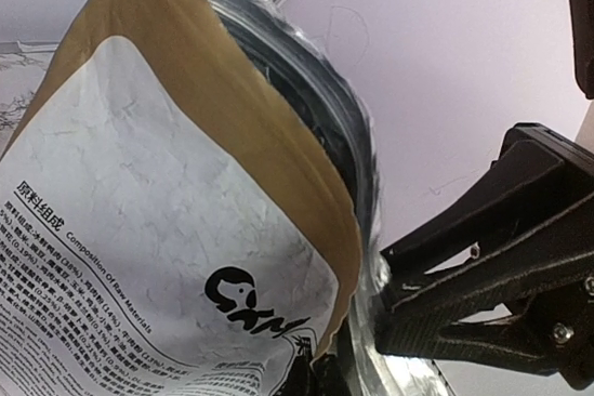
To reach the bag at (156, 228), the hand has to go left.
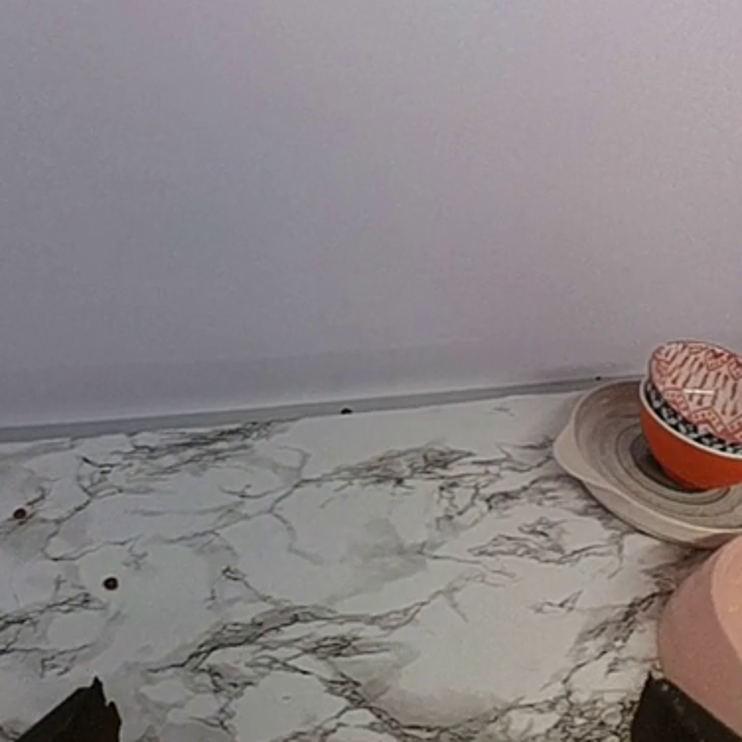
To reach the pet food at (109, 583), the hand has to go left.
